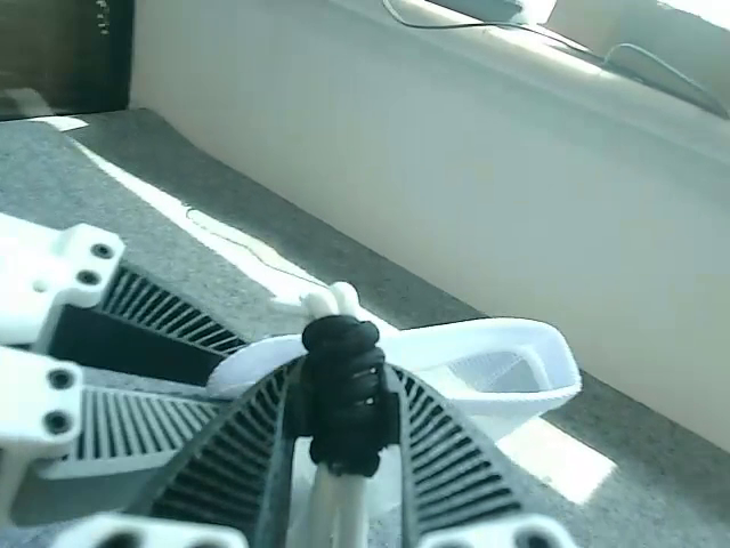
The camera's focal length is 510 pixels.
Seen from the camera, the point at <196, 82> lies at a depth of sixty-nine centimetres.
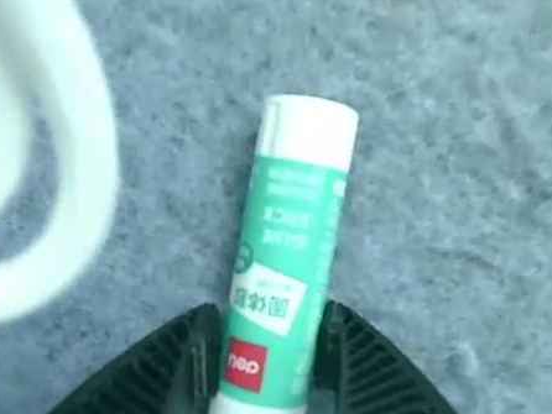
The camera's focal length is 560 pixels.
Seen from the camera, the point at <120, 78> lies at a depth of thirteen centimetres.
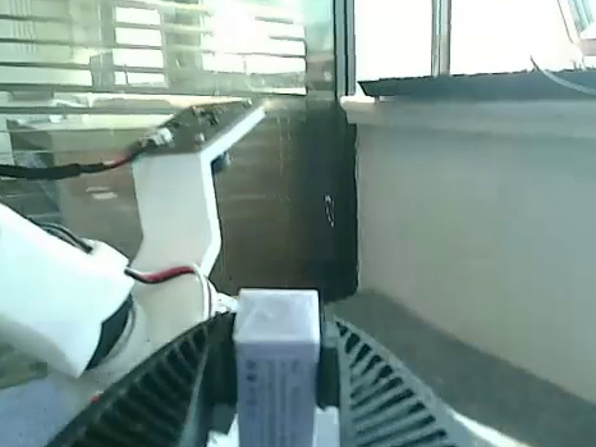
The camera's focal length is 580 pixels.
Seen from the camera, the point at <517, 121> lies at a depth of fifty-three centimetres.
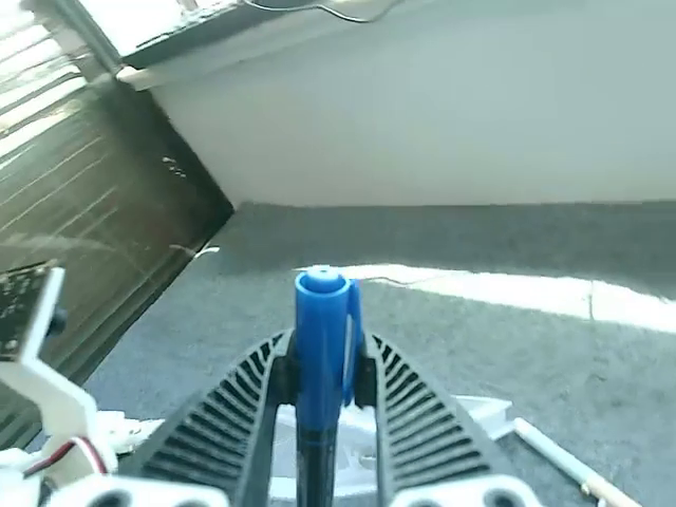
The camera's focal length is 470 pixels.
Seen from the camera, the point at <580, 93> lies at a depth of forty-three centimetres.
